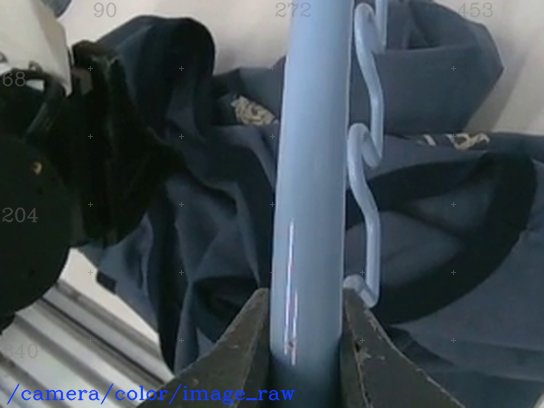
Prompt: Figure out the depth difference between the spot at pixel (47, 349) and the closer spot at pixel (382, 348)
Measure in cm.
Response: 39.6 cm

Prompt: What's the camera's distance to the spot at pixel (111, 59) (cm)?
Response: 31.1 cm

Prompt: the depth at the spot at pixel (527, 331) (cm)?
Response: 29.2 cm

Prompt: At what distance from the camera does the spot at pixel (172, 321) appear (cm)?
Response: 41.3 cm

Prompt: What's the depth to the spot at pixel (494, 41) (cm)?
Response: 35.7 cm

